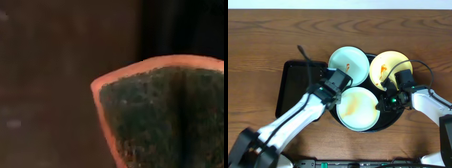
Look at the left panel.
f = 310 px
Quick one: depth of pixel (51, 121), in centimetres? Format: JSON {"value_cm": 17.3}
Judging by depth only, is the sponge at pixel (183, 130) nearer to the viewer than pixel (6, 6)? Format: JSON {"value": true}
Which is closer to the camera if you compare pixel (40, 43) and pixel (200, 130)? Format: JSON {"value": "pixel (200, 130)"}
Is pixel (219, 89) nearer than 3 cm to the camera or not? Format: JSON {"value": false}
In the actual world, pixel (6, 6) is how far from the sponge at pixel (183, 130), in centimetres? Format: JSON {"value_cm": 13.9}
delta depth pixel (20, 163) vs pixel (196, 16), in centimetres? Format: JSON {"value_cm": 3.0}
